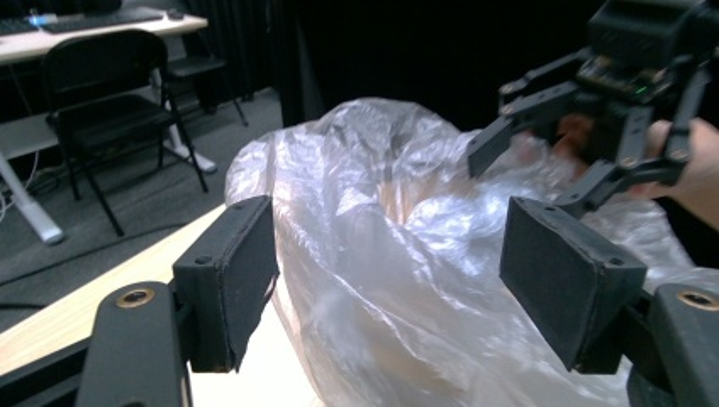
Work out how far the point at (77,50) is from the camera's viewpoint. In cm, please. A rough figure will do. 122 cm
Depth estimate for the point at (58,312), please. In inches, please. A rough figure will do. 19 in
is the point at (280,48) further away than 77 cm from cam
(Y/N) Y
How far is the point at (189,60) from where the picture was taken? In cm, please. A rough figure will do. 223 cm
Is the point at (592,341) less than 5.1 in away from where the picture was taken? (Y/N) Y
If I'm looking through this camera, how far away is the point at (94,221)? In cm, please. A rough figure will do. 165 cm
